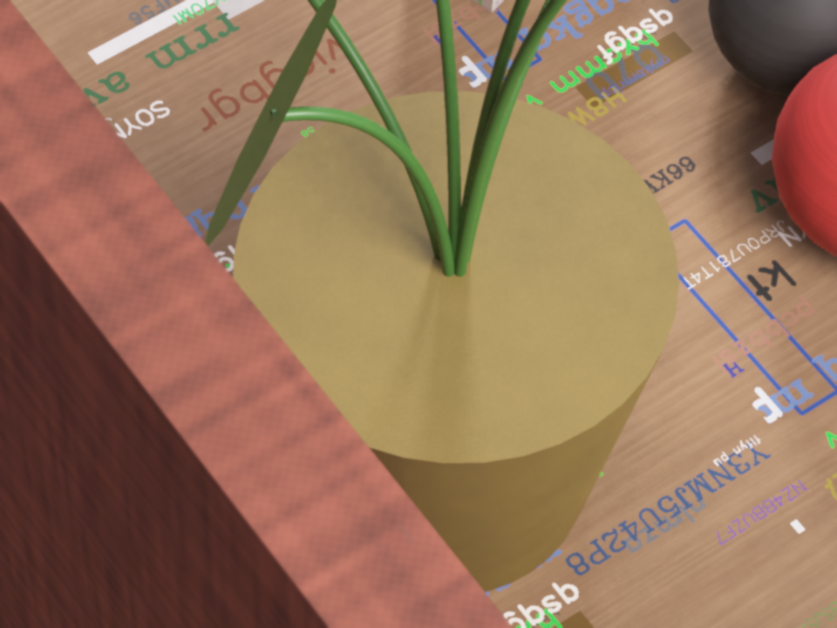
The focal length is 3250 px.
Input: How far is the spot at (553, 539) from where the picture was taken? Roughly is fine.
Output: 107 cm
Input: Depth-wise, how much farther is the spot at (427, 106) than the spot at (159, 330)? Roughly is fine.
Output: 58 cm
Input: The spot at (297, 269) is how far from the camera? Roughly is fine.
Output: 100 cm
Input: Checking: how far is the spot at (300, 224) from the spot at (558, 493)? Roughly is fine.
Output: 12 cm
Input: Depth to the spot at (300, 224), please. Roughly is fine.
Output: 101 cm
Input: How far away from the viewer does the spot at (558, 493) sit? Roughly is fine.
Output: 101 cm
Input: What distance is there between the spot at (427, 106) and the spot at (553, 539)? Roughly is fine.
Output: 15 cm
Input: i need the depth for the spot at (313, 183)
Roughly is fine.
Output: 102 cm
